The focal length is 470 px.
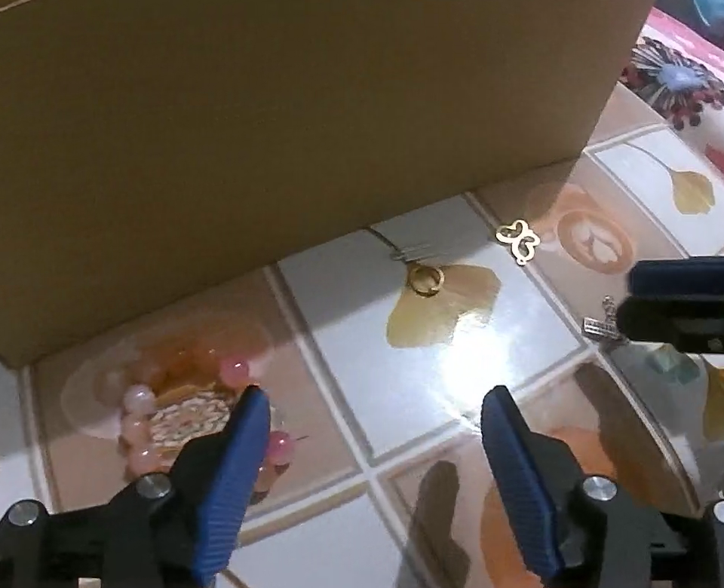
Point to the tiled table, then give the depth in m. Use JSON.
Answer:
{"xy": [445, 336], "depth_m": 0.158}

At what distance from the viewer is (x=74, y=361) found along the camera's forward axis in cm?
13.5

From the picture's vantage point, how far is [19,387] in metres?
0.125

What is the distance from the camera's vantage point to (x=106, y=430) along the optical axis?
0.124m

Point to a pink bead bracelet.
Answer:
[159, 420]

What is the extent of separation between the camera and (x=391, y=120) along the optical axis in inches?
5.47

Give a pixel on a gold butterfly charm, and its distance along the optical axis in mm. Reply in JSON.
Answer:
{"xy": [518, 238], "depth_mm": 190}

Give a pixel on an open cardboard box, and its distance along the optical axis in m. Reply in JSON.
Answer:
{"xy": [234, 96], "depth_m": 0.103}

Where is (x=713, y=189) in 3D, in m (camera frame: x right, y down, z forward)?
(0.226, -0.066, 0.230)

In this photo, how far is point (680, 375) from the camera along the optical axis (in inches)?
6.19

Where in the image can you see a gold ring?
[426,279]

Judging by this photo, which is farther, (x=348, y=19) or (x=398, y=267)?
(x=398, y=267)

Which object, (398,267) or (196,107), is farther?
(398,267)

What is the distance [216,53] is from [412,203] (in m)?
0.112

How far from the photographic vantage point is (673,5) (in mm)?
460

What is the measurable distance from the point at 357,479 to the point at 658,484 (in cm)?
10.7

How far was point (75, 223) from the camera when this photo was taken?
0.343 feet

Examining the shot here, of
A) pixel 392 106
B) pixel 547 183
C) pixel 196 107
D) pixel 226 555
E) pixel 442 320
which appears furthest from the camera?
pixel 547 183

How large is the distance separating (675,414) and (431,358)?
0.102 m

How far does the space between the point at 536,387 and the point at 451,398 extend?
3.2 centimetres

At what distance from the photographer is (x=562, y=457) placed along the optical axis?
8.7cm

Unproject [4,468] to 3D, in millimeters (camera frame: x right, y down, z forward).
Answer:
(-115, 56, 108)
